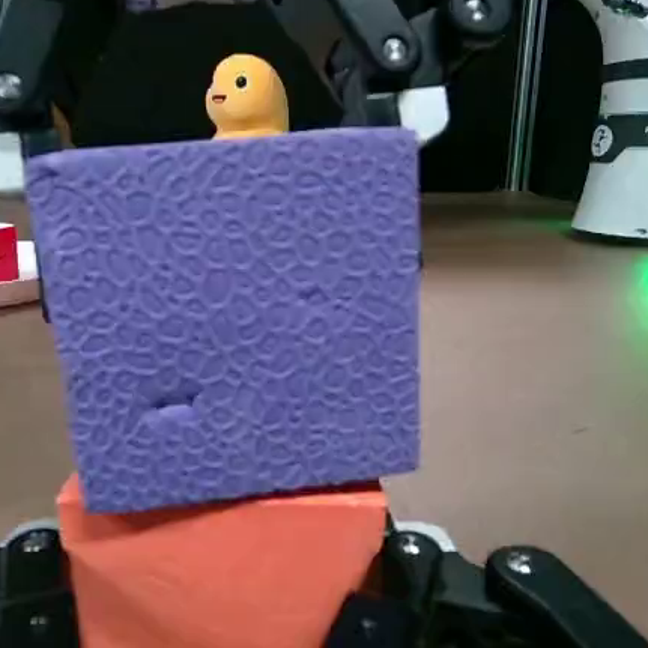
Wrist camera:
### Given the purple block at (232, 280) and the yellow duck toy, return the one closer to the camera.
purple block

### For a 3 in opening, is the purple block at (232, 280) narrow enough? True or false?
true

